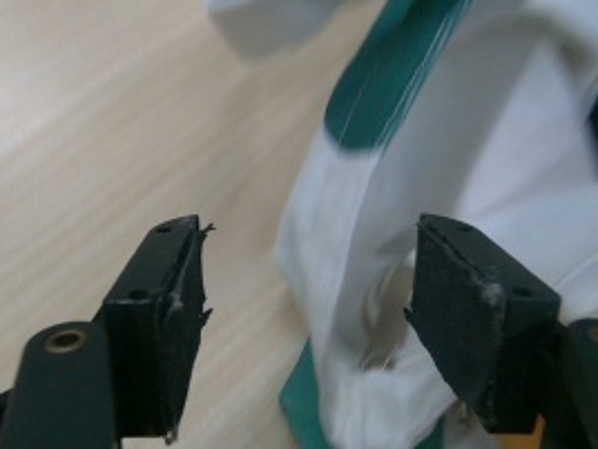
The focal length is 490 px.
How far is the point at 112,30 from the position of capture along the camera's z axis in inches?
9.50

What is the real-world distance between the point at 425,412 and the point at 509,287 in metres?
0.066

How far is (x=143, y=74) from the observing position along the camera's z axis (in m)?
0.224

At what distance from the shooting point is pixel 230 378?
0.152 m

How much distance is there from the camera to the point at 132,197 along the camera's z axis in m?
0.189

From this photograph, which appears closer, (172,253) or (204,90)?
(172,253)

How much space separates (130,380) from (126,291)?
0.044 ft

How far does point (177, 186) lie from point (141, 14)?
0.377 feet

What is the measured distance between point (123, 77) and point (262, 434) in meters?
0.170

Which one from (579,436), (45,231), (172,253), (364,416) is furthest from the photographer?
(45,231)

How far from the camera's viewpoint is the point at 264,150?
0.200m

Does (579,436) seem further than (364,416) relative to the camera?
No

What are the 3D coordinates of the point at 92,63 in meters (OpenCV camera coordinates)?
(-0.101, -0.078, 0.229)

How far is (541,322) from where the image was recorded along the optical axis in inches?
2.81

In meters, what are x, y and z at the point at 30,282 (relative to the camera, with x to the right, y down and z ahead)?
(-0.098, 0.021, 0.171)

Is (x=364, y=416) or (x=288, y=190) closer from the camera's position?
(x=364, y=416)

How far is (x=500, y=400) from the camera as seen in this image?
7.3cm

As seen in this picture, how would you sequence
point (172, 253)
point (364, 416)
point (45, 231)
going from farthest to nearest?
point (45, 231), point (364, 416), point (172, 253)

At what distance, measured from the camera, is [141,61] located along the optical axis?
229 mm

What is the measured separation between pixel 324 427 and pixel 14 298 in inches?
4.66

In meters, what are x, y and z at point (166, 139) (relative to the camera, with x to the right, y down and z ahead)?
(-0.057, -0.036, 0.204)

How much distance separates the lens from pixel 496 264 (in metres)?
0.080

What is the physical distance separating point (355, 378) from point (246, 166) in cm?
10.0
